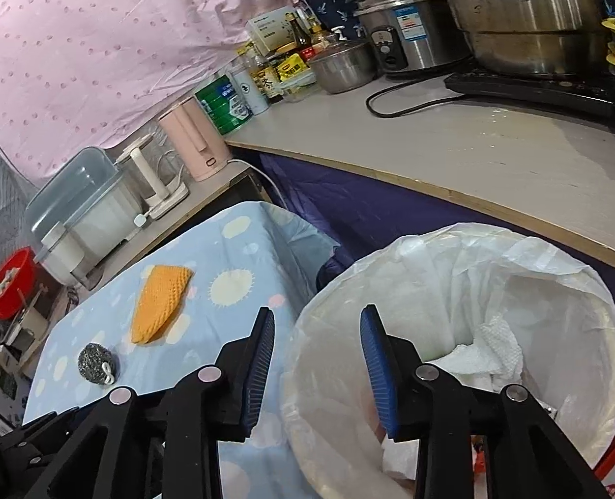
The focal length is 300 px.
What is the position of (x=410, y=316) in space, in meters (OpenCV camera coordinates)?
(0.109, 0.072, 0.308)

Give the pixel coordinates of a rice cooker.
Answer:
[406,37]

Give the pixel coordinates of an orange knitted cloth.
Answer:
[161, 302]

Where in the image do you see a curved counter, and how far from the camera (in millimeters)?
(512, 157), 265 millimeters

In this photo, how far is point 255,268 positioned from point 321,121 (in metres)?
0.374

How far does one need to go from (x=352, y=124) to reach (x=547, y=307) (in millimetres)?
434

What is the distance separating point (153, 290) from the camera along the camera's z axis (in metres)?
0.404

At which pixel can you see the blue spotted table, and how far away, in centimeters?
(237,255), 42.5 centimeters

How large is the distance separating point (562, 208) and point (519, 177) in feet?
0.205

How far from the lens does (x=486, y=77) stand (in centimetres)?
34.1

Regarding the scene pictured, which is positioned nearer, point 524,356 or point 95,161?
point 524,356

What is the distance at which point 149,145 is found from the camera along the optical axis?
784mm

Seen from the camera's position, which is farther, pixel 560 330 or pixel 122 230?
pixel 122 230

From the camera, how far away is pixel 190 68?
0.896 meters

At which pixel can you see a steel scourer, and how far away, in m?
(94,361), 0.320 m

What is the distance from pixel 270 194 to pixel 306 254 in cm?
33.9

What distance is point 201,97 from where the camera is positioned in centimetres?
85.9

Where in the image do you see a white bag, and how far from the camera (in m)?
(561, 285), 0.171 m

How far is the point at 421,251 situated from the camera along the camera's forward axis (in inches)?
10.24

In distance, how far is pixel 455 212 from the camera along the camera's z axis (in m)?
0.293

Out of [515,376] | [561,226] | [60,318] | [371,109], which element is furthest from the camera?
[60,318]

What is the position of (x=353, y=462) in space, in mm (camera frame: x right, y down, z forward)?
(33, 161, 186)

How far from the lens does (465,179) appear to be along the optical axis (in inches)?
10.85
